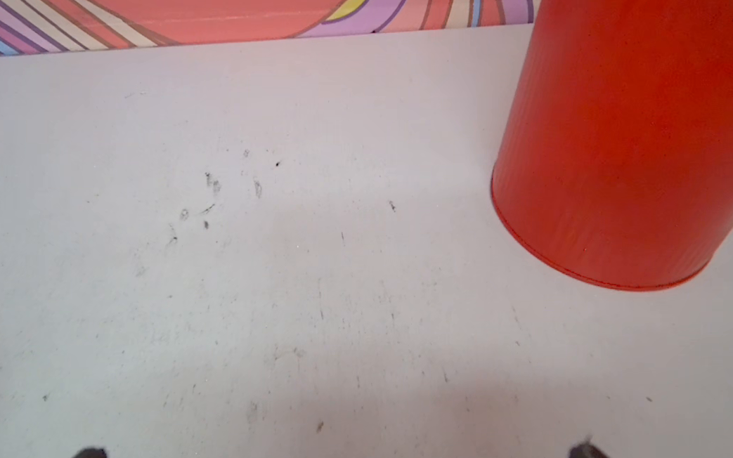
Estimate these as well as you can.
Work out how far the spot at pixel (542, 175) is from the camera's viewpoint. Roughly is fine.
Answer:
Approx. 8 in
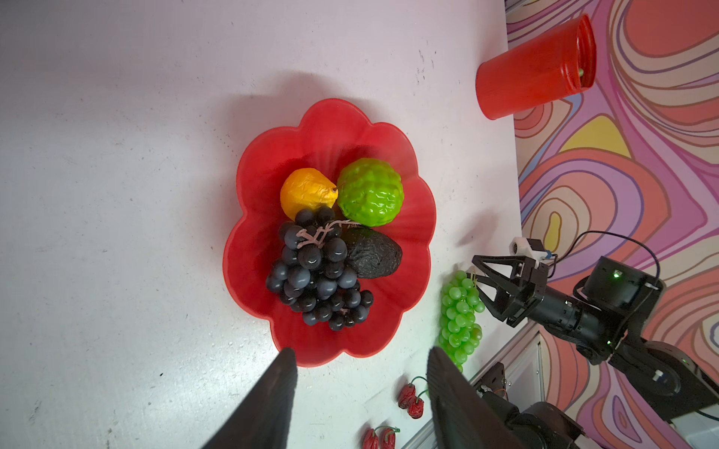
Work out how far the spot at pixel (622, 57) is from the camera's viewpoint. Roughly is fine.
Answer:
Approx. 18 in
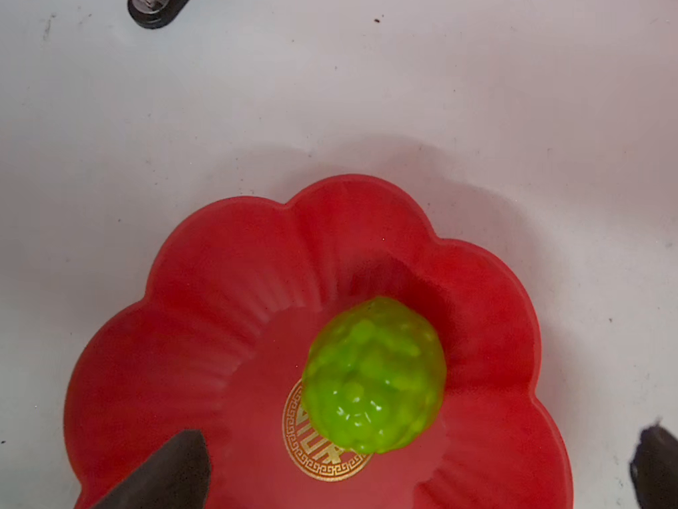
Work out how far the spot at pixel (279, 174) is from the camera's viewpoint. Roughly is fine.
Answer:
Approx. 12 in
